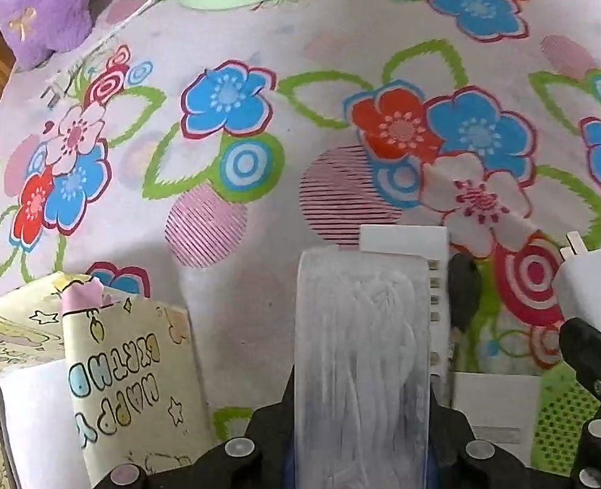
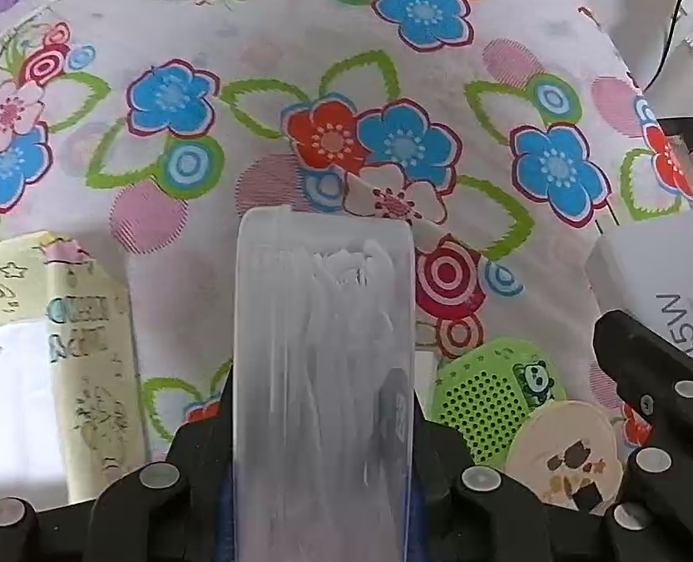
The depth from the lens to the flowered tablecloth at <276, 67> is 35.9 cm.
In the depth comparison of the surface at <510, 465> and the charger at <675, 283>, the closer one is the charger at <675, 283>.
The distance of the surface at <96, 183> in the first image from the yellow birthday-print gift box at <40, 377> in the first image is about 14.6 cm.
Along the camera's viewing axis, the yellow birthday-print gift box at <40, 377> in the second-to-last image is 21.0 cm out.
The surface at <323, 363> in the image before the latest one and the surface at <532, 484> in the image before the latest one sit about 5.6 cm from each other.
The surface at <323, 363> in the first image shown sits 8.4 cm from the camera.
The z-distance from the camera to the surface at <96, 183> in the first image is 26.1 cm.
